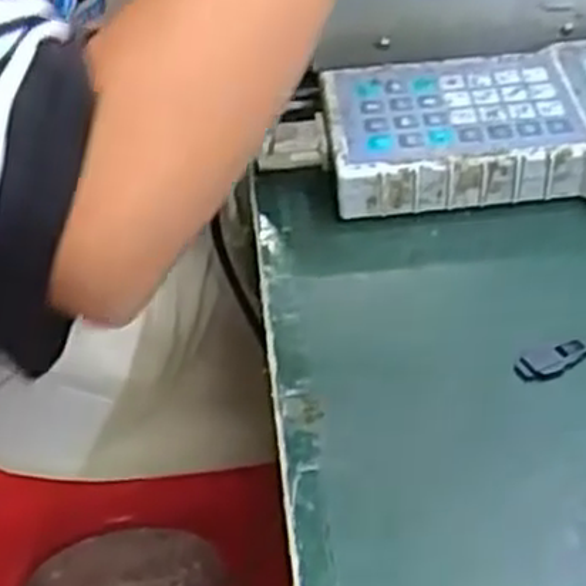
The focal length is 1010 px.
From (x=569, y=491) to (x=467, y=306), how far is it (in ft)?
0.333

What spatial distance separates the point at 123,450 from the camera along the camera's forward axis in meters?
0.717

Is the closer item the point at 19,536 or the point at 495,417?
the point at 495,417

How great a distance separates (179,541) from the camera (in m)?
1.198

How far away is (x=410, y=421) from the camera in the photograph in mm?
400

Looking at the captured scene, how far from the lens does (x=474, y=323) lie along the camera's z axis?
0.432m

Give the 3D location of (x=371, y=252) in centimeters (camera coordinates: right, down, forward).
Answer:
(3.7, -1.9, 47.3)

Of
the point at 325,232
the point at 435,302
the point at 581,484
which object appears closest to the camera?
the point at 581,484

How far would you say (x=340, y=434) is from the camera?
398 mm

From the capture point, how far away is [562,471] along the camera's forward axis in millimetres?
377

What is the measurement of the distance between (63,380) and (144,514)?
0.181m

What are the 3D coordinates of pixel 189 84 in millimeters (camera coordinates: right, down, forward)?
(-39, -78, 391)

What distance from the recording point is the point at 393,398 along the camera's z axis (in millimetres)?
408

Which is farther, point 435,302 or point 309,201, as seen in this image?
point 309,201

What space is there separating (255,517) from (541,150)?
426 millimetres

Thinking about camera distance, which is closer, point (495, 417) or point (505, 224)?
point (495, 417)

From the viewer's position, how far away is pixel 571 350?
0.416 m

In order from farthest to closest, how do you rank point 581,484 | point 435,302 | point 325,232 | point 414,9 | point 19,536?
point 19,536 → point 414,9 → point 325,232 → point 435,302 → point 581,484

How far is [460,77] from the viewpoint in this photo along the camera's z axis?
0.523 metres

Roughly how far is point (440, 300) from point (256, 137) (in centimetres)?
10.9

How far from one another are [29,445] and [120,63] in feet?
1.290

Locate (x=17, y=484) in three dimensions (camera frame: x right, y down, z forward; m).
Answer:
(-0.204, 0.142, 0.753)

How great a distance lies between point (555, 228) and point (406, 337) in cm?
10.4
